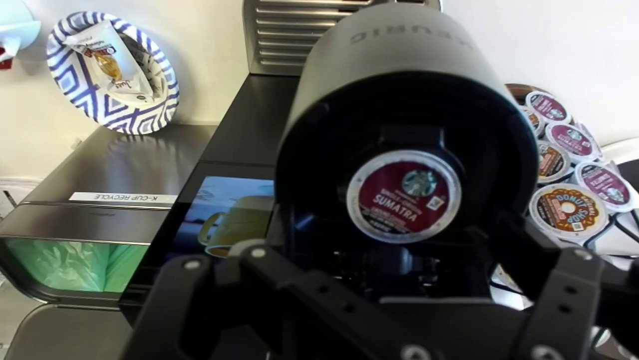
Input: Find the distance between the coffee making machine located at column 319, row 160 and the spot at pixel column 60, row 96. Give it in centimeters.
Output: 49.5 centimetres
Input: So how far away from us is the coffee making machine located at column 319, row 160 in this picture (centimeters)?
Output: 16.6 centimetres
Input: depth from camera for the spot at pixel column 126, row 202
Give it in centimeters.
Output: 38.6 centimetres
